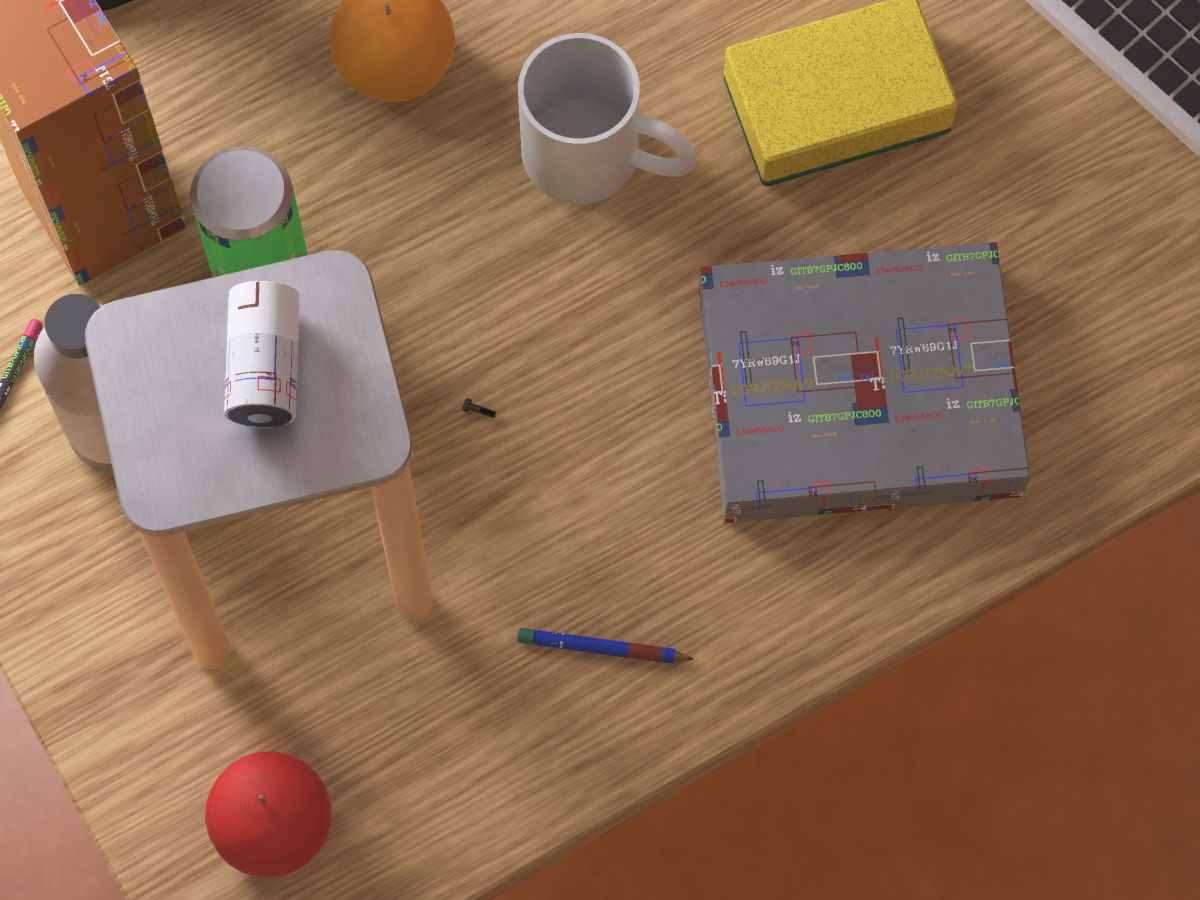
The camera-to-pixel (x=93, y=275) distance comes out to one hundred eighty centimetres.
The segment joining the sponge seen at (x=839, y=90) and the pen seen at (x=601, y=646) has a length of thirty-four centimetres.
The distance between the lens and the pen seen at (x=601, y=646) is one hundred seventy-two centimetres.
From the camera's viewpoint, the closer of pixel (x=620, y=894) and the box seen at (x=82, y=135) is the box seen at (x=82, y=135).
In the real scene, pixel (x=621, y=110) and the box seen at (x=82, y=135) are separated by thirty-three centimetres, point to point.
